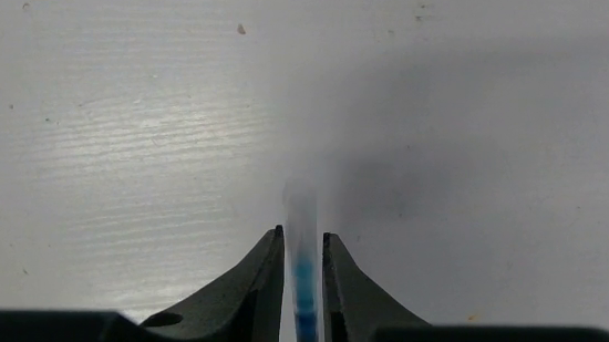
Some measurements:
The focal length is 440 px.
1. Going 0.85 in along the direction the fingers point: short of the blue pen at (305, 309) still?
no
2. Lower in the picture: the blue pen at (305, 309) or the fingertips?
the blue pen at (305, 309)
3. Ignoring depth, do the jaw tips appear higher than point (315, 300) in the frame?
yes
